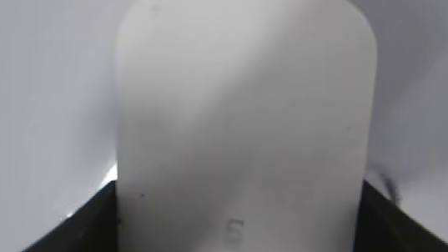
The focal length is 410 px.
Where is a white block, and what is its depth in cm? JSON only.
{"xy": [239, 159], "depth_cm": 9.9}
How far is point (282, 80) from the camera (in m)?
0.095
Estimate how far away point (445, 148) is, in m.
0.138
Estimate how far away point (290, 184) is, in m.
0.100
